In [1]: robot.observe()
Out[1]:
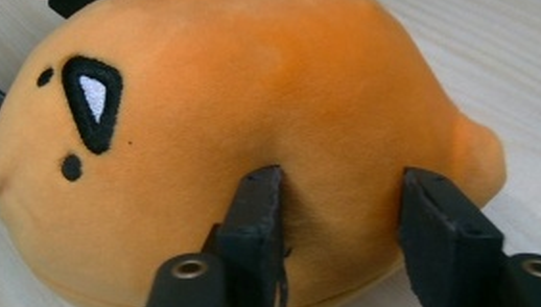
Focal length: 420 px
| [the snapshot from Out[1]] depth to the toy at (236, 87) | 3.5 inches |
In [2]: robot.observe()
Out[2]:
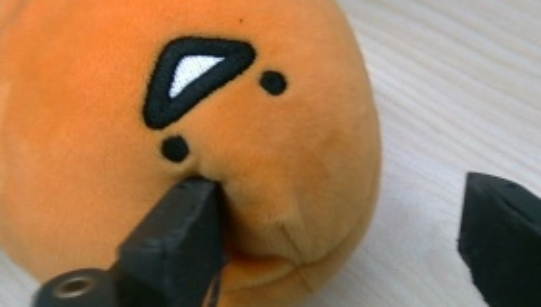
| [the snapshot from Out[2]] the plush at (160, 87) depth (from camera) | 3.0 inches |
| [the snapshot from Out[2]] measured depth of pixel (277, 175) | 3.0 inches |
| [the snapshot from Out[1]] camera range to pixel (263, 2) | 3.8 inches |
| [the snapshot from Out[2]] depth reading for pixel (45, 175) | 3.1 inches |
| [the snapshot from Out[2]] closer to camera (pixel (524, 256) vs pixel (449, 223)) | pixel (524, 256) |
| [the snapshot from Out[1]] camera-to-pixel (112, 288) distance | 4.0 inches |
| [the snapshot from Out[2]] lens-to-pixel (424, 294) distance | 6.3 inches |
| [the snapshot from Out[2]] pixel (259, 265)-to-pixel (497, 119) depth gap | 4.3 inches |
